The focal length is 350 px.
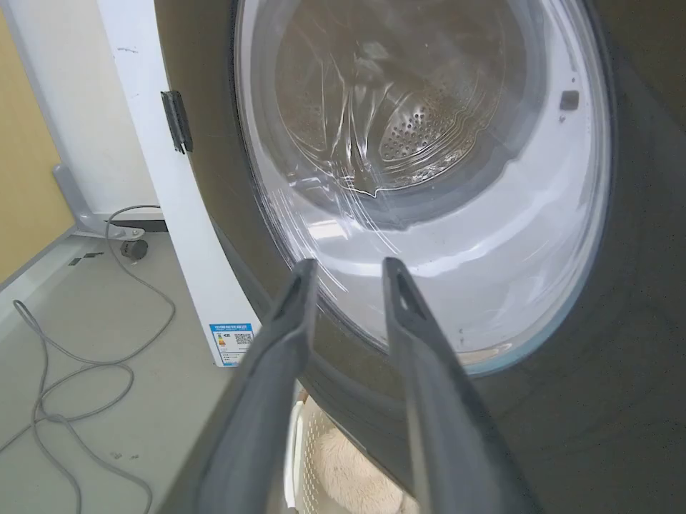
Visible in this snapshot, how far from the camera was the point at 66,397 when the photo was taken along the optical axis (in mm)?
645

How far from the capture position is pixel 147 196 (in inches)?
40.29

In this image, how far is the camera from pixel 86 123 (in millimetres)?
895

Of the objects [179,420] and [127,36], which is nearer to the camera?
[127,36]

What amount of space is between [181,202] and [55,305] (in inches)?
26.20

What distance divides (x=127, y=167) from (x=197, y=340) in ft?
1.856

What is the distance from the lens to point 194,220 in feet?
1.525

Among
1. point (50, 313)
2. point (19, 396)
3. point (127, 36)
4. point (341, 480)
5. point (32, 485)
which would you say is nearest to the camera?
point (127, 36)

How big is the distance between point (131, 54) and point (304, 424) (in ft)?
1.527

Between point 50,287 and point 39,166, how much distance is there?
12.20 inches

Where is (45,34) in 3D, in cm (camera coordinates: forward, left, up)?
(76.7, 68.2, 50.9)

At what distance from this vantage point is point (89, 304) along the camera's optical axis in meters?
0.849

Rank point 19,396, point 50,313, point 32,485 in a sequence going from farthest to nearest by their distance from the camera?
point 50,313 > point 19,396 > point 32,485

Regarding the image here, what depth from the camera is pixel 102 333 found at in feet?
2.537

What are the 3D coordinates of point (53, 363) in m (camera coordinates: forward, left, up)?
(0.708, 0.584, -0.216)

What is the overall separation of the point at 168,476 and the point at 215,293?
28.5cm

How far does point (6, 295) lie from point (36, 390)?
12.30 inches

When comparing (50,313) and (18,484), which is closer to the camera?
(18,484)

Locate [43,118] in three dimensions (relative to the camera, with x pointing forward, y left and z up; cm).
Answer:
(86.2, 75.4, 34.8)

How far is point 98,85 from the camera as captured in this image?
840 mm

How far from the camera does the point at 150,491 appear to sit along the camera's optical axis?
51.3 cm

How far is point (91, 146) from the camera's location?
0.934 meters
